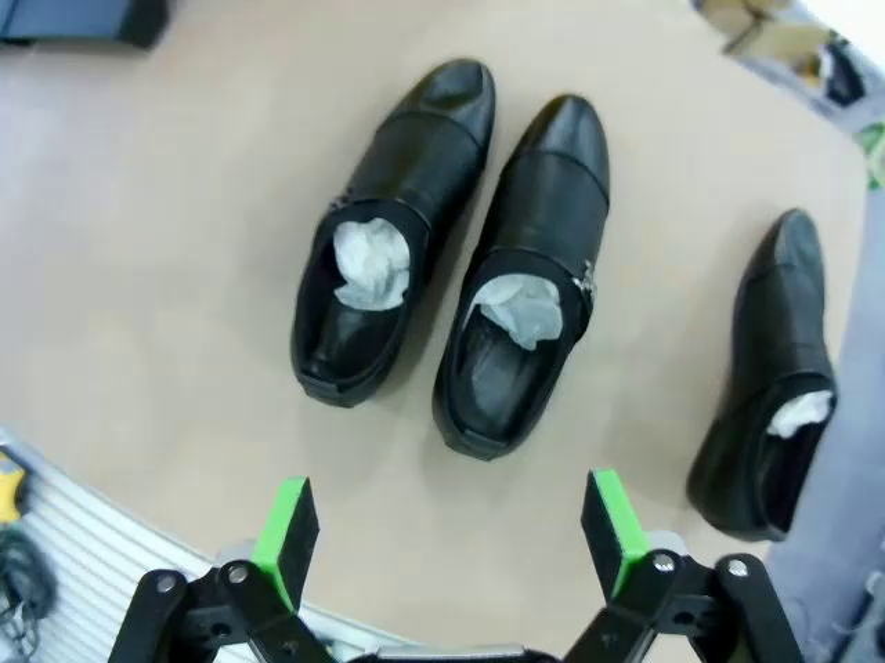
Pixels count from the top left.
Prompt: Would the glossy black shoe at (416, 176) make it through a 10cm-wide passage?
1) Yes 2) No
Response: 1) Yes

